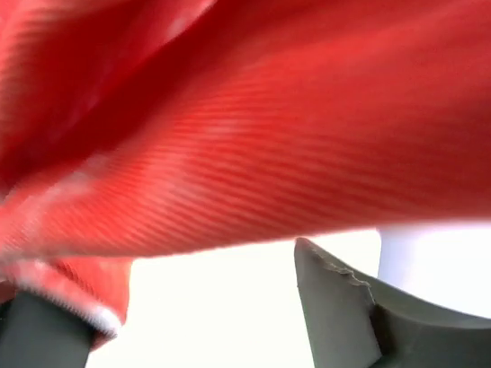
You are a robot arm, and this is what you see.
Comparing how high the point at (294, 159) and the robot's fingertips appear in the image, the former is higher.
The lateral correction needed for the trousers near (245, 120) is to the right.
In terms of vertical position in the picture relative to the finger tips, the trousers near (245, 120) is further up.
